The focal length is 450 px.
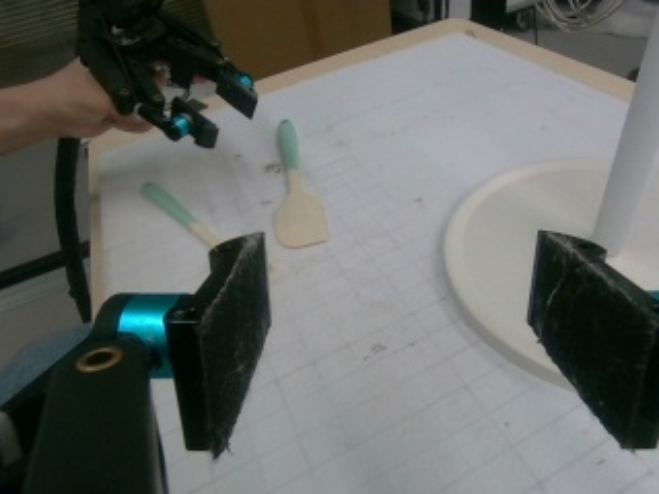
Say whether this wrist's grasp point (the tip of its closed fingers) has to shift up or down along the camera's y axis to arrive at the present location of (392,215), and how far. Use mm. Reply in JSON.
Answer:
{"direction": "up", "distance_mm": 32}

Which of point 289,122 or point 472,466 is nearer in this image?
point 472,466

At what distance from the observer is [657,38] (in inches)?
7.55

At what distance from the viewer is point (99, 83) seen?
34.0cm

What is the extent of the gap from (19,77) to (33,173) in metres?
0.668

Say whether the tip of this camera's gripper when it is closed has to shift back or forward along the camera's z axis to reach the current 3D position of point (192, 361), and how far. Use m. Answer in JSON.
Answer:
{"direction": "back", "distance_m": 0.042}

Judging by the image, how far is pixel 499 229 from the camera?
1.029 feet

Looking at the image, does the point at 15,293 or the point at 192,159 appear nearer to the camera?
the point at 192,159

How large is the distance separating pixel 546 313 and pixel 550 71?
0.499 m

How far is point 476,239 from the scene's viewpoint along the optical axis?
0.310 meters

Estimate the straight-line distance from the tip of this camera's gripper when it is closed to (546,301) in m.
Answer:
0.037

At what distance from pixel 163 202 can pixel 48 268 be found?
1.224 m

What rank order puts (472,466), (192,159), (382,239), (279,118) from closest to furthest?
(472,466) < (382,239) < (192,159) < (279,118)

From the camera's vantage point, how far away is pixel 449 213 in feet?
1.151

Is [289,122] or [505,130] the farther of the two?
[289,122]

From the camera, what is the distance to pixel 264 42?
1790 millimetres

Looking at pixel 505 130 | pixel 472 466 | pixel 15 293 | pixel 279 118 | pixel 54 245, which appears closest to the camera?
pixel 472 466

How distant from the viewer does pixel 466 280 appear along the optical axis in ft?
0.936

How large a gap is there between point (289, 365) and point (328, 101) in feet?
1.160

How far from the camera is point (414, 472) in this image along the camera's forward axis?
0.719 feet

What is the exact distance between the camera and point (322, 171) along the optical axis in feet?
1.403

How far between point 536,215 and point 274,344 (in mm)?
206

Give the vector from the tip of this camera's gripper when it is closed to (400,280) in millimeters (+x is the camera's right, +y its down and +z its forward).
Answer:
(35, 17, 199)

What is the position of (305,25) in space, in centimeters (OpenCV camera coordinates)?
(-9.3, -89.1, 180.0)

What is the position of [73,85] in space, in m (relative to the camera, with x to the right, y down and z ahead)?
(-0.210, -0.133, 0.377)

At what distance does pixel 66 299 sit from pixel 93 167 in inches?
37.95

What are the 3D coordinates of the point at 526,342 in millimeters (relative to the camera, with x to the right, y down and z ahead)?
(111, 54, 245)
